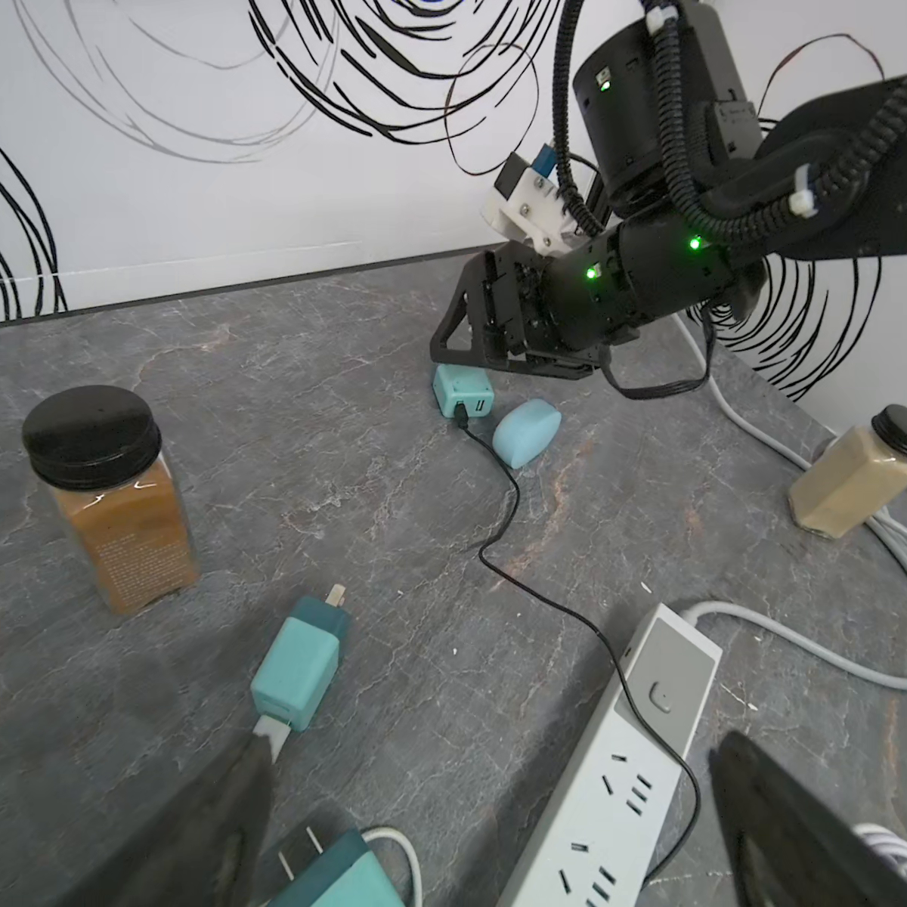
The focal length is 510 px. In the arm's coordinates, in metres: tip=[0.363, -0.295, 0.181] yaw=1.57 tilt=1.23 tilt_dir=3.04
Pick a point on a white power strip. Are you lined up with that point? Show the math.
White power strip: at (585, 861)
Where the gripper would land if it went straight down: (384, 861)
Error right in the picture ≈ 0.083 m
Error up in the picture ≈ 0.001 m
Picture right, in the arm's axes = (cos(yaw), sin(yaw)) = (cos(1.57), sin(1.57)) = (0.001, 1.000)
Picture up, in the arm's axes = (-sin(yaw), cos(yaw)) = (-1.000, 0.001)
Move = error right × picture right + error up × picture up = 0.083 × (0.001, 1.000) + 0.001 × (-1.000, 0.001) = (-0.001, 0.083) m
Goal = tip + move = (0.363, -0.295) + (-0.001, 0.083) = (0.362, -0.212) m
Distance to move = √((-0.001)² + 0.083²) = 0.083 m
Lined up (within 0.02 m)? 0.083 ≥ 0.02, so no
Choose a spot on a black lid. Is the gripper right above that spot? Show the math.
Black lid: at (91, 432)
Where the gripper would land if it went straight down: (384, 861)
Error right in the picture ≈ -0.138 m
Error up in the picture ≈ 0.113 m
Picture right, in the arm's axes = (cos(yaw), sin(yaw)) = (cos(1.57), sin(1.57)) = (0.001, 1.000)
Picture up, in the arm's axes = (-sin(yaw), cos(yaw)) = (-1.000, 0.001)
Move = error right × picture right + error up × picture up = -0.138 × (0.001, 1.000) + 0.113 × (-1.000, 0.001) = (-0.113, -0.138) m
Goal = tip + move = (0.363, -0.295) + (-0.113, -0.138) = (0.250, -0.433) m
Distance to move = √((-0.113)² + (-0.138)²) = 0.178 m
Lined up (within 0.02 m)? 0.178 ≥ 0.02, so no
